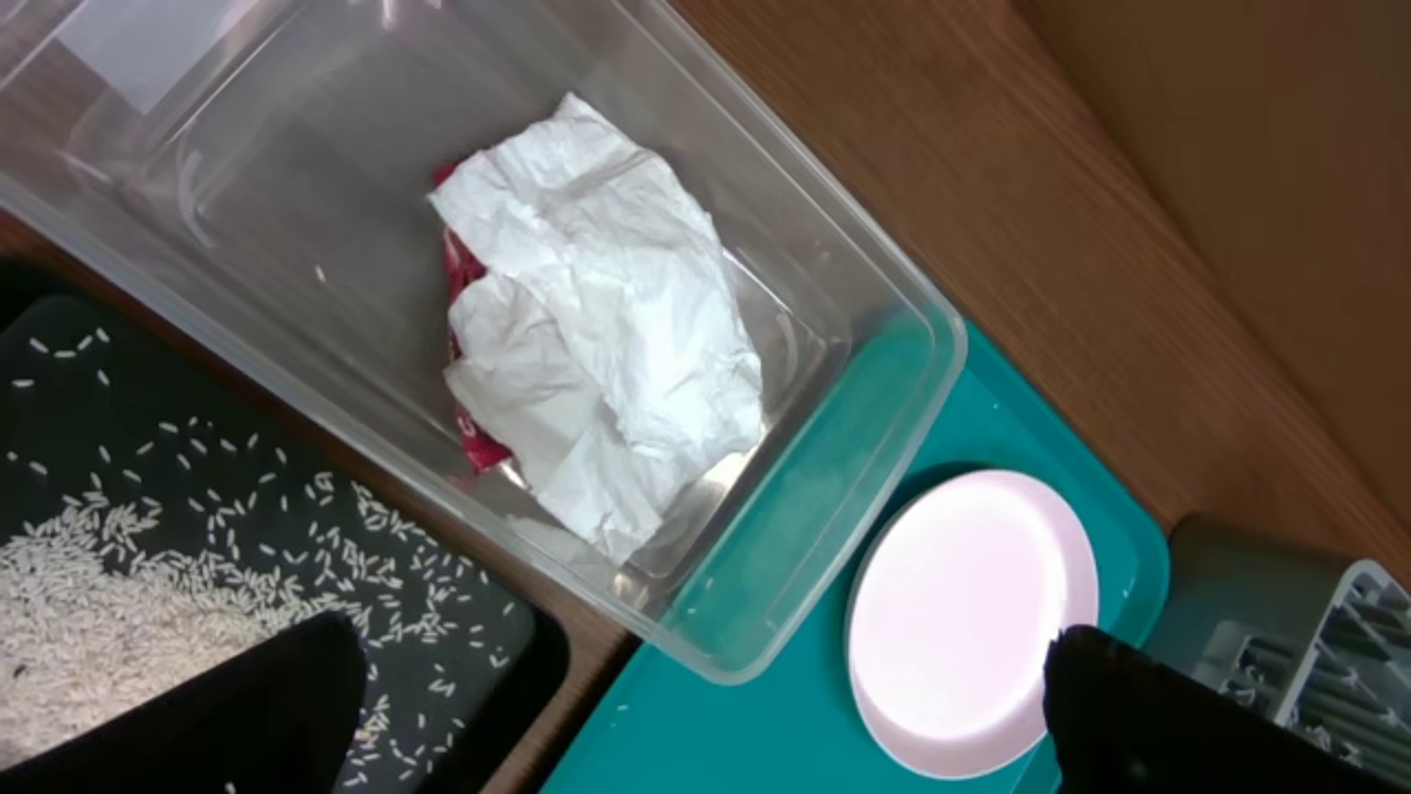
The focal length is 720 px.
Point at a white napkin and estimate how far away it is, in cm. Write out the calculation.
Pixel: (605, 373)
Edge pixels: (467, 162), (709, 466)
Apparent size = sqrt((709 - 467)^2 + (466 - 162)^2) = 389 px
Actual size: about 17.6 cm
Depth = focal length * actual size / apparent size = 720 * 17.6 / 389 = 32.6 cm
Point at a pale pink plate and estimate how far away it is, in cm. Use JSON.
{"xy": [977, 581], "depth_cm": 44.5}
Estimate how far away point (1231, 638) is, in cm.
45.3
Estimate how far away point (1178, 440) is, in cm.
51.4
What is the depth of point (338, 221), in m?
0.31
